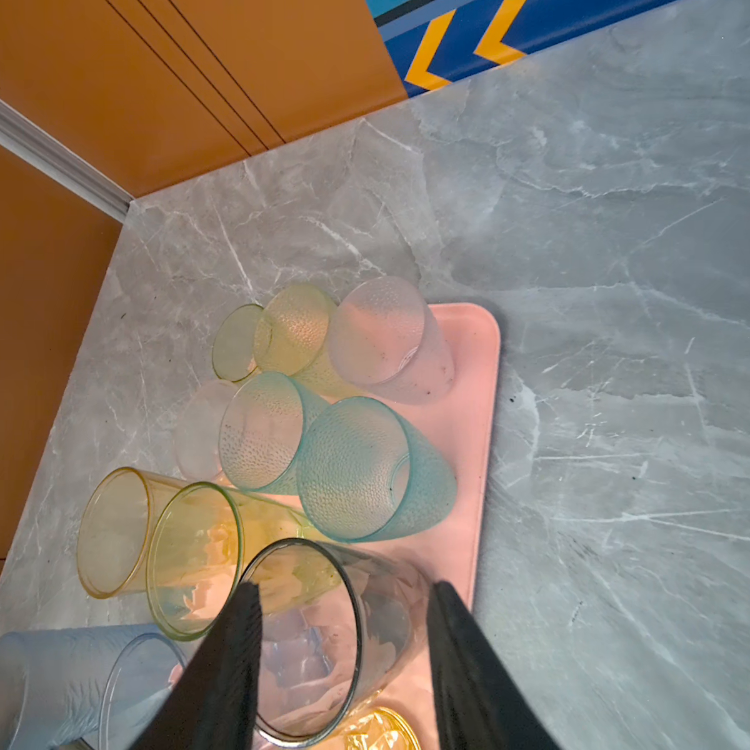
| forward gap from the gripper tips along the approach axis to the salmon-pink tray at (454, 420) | 225 millimeters. |
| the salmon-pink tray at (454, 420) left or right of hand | Right. |
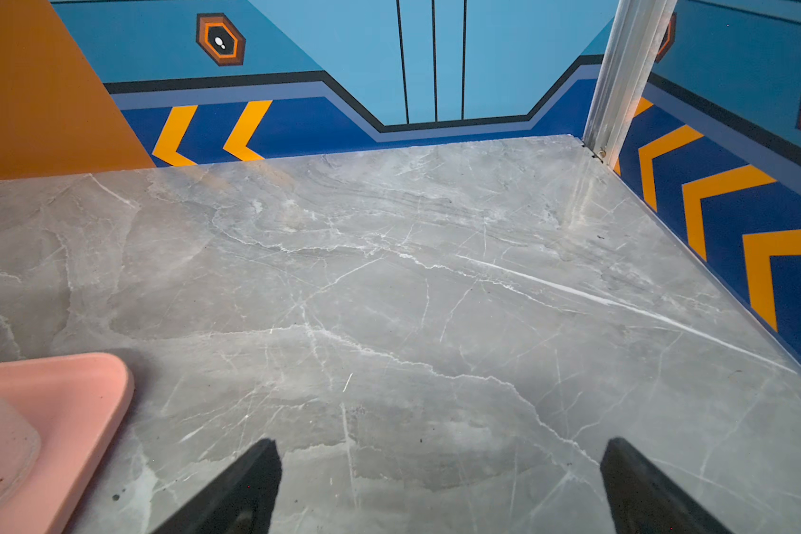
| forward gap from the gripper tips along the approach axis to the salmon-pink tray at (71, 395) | 72 millimeters. |
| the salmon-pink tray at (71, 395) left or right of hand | Left. |
